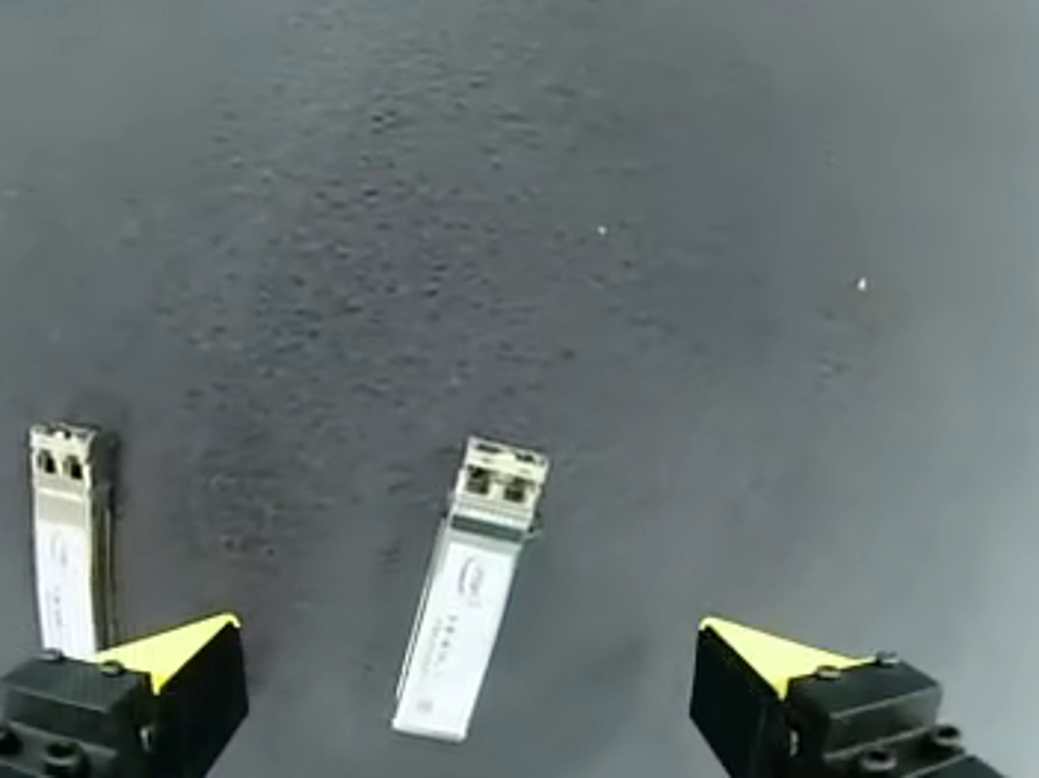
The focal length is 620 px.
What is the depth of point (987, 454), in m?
0.120
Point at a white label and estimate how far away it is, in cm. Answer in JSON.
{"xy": [460, 616], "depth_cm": 10.5}
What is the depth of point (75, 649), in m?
0.099
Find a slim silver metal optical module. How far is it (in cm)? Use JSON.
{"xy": [486, 528], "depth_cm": 10.4}
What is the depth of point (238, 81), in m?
0.106
